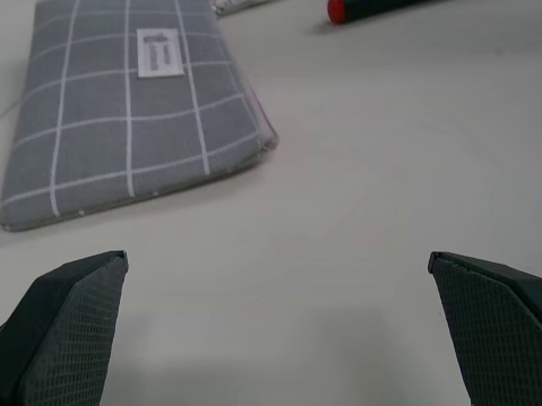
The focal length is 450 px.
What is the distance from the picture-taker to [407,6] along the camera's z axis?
0.310 m

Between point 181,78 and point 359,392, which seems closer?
point 359,392

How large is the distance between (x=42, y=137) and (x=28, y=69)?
0.072 metres

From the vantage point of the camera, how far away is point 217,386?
4.70 inches

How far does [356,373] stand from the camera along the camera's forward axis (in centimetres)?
11.5

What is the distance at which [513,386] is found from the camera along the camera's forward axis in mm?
73

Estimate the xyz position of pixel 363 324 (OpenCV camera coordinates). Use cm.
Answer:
(2.6, 3.4, 12.5)

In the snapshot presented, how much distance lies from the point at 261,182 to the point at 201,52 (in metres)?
0.105

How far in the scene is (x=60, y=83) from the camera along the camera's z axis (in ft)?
0.760

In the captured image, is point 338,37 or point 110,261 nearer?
point 110,261

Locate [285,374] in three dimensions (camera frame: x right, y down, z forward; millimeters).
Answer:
(4, 48, 121)

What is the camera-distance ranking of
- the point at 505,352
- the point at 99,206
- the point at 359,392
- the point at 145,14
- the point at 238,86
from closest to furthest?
1. the point at 505,352
2. the point at 359,392
3. the point at 99,206
4. the point at 238,86
5. the point at 145,14

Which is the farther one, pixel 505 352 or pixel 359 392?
pixel 359 392

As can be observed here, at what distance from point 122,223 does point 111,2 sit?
0.181 m

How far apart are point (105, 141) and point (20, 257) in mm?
63

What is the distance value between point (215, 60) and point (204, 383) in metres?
0.184

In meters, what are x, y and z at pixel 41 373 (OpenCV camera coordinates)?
(-0.032, 0.024, 0.058)

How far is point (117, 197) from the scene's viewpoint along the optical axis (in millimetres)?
186

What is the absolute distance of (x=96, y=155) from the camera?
19.5cm

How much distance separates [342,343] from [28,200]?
0.464 ft

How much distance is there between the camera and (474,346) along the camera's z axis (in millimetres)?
85

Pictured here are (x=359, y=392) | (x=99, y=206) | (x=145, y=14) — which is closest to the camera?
(x=359, y=392)

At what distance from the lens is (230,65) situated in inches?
9.76
